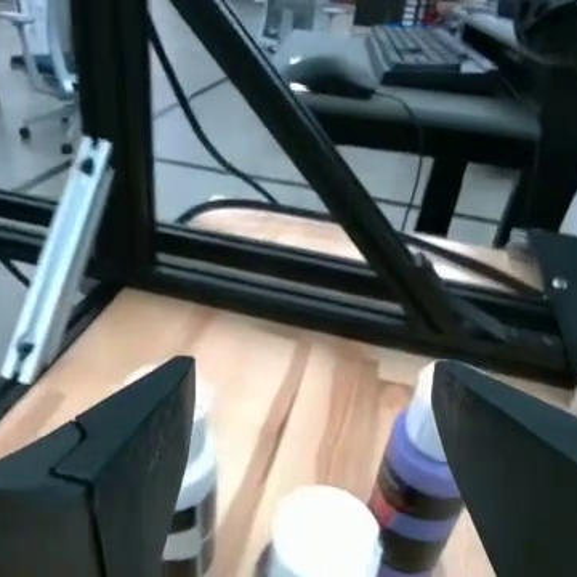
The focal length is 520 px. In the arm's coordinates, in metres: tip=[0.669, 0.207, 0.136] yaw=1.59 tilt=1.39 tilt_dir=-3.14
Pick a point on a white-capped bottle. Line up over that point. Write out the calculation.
White-capped bottle: pixel (314, 534)
Going straight down, the gripper lands at: (299, 510)
Gap right in the picture ≈ 0.004 m
Gap up in the picture ≈ -0.006 m
Picture right, in the arm's axes = (cos(yaw), sin(yaw)) = (cos(1.59), sin(1.59)) = (-0.019, 1.000)
Picture up, in the arm's axes = (-sin(yaw), cos(yaw)) = (-1.000, -0.019)
Move = gap right × picture right + gap up × picture up = 0.004 × (-0.019, 1.000) + (-0.006) × (-1.000, -0.019) = (0.006, 0.004) m
Goal = tip + move = (0.669, 0.207) + (0.006, 0.004) = (0.675, 0.211) m
Distance to move = √(0.006² + 0.004²) = 0.007 m
Lined up before the move (within 0.02 m)? 0.007 < 0.02, so yes
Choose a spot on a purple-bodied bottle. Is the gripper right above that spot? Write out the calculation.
Purple-bodied bottle: pixel (412, 465)
Going straight down, the gripper lands at: (299, 510)
Gap right in the picture ≈ 0.045 m
Gap up in the picture ≈ 0.039 m
Picture right, in the arm's axes = (cos(yaw), sin(yaw)) = (cos(1.59), sin(1.59)) = (-0.019, 1.000)
Picture up, in the arm's axes = (-sin(yaw), cos(yaw)) = (-1.000, -0.019)
Move = gap right × picture right + gap up × picture up = 0.045 × (-0.019, 1.000) + 0.039 × (-1.000, -0.019) = (-0.040, 0.044) m
Goal = tip + move = (0.669, 0.207) + (-0.040, 0.044) = (0.629, 0.251) m
Distance to move = √((-0.040)² + 0.044²) = 0.059 m
Lined up (within 0.02 m)? 0.059 ≥ 0.02, so no
